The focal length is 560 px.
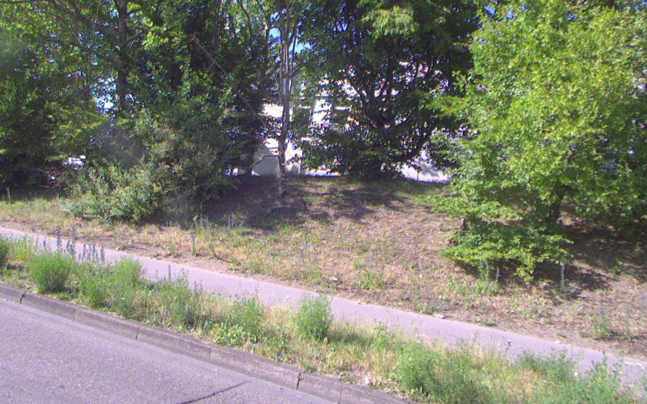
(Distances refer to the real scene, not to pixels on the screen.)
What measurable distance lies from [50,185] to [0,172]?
1.51 metres

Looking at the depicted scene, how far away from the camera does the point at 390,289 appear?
993 cm

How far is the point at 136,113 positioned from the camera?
1570 cm

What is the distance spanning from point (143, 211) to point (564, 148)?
9.03m

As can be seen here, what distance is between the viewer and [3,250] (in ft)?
26.1

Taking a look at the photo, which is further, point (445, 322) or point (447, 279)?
point (447, 279)

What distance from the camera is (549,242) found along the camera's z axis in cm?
1006

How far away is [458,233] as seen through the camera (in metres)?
11.3

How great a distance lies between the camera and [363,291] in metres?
9.88

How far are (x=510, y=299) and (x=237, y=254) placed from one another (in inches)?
202

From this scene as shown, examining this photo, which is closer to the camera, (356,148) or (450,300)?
(450,300)

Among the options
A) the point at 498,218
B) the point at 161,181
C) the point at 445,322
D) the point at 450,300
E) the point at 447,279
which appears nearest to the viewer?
the point at 445,322

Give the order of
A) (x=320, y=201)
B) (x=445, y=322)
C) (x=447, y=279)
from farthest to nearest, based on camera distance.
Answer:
(x=320, y=201), (x=447, y=279), (x=445, y=322)

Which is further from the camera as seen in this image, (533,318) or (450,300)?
(450,300)

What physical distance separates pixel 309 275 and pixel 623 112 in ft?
18.6

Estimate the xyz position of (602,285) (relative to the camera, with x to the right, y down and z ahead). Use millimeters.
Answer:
(4554, 1347, 10005)

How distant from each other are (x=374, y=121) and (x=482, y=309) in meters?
8.42

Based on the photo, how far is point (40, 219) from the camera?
1382 centimetres

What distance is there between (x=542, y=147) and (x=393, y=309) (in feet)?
10.8

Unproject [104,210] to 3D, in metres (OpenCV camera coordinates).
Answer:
(-5.48, 0.20, 13.47)

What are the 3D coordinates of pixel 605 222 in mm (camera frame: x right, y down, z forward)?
(5611, 405, 12274)

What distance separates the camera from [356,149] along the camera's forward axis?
15759 mm

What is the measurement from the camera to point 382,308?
9.14m
